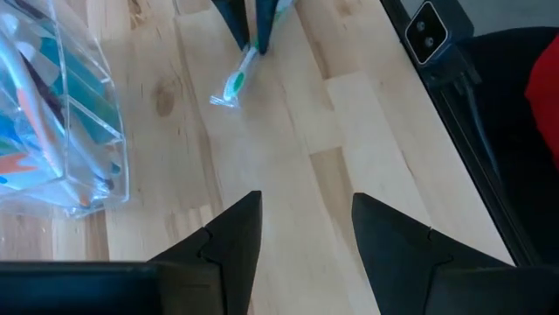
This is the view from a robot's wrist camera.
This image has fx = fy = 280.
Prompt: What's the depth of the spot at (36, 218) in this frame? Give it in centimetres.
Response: It's about 23.4 centimeters away.

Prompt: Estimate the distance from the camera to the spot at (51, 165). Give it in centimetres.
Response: Somewhere near 16.8 centimeters.

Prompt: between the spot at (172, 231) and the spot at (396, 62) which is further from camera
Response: The spot at (396, 62) is the farther one.

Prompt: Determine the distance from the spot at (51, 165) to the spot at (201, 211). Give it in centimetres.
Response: Straight line: 10.6 centimeters.

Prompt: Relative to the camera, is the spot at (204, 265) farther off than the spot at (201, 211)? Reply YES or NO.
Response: NO.

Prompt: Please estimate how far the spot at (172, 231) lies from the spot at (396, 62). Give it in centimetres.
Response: About 26.7 centimeters, straight-line.

